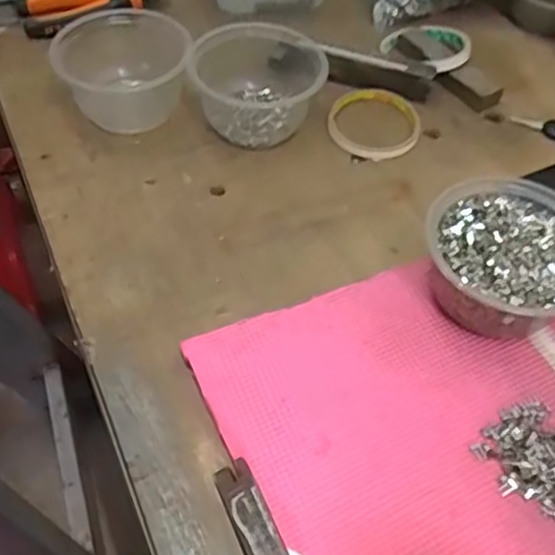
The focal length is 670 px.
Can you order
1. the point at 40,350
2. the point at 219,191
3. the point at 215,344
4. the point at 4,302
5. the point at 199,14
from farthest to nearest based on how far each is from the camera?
the point at 40,350 > the point at 4,302 > the point at 199,14 > the point at 219,191 > the point at 215,344

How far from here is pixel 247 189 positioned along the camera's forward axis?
549 millimetres

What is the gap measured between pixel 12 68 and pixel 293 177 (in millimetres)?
297

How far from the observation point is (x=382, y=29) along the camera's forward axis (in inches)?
27.93

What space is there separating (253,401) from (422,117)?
338mm

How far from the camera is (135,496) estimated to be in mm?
393

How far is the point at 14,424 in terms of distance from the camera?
3.832ft

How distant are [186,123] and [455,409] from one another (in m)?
0.33

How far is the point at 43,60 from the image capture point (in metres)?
0.64

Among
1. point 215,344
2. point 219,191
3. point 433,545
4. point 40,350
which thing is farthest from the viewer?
point 40,350

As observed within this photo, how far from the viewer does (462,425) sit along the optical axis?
1.370ft

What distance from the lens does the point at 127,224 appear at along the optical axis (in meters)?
0.51

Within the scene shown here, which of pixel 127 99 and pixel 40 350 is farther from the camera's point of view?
pixel 40 350

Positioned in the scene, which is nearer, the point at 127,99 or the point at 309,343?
the point at 309,343

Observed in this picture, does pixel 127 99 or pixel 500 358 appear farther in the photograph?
pixel 127 99

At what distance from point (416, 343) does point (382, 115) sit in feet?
0.84

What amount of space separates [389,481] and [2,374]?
80.4cm

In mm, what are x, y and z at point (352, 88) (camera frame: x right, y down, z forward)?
(71, -179, 639)

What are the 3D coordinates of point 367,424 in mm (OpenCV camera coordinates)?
(56, 91, 415)

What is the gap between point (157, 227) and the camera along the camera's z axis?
0.51 meters

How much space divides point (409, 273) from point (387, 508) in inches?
6.98

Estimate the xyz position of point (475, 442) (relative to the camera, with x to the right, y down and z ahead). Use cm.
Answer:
(12.1, 10.1, 41.1)

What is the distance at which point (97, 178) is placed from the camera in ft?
1.79
